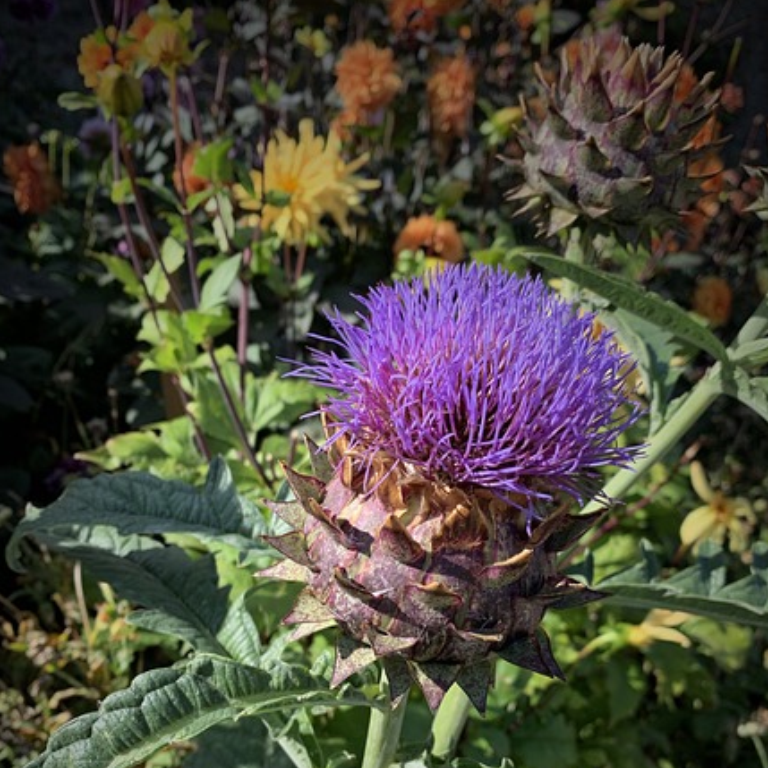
Operator: Give me the range from the camera to the purple florets seen at (478, 385).
a) 37.8 centimeters
b) 64.7 centimeters
c) 22.1 centimeters
Robot: a
Operator: Hey, which is nearer the camera, the cardoon flower head seen at (453, 477) or the spot at pixel (206, 514)?
a) the spot at pixel (206, 514)
b) the cardoon flower head seen at (453, 477)
Robot: b
Operator: How big is the depth gap between the spot at pixel (113, 548) and the spot at pixel (407, 362)?
a) 4.0 centimeters
b) 2.6 centimeters
c) 6.2 centimeters
d) 9.6 centimeters
Robot: c
Operator: How far is the spot at pixel (409, 652) from me, looking through this camera?
a) 145.8 centimeters
b) 290.3 centimeters
c) 73.2 centimeters
d) 36.7 centimeters
Robot: d
Operator: Distance of the purple florets seen at (478, 385) relative to the cardoon flower head seen at (453, 477)?
Robot: 2.6 centimeters
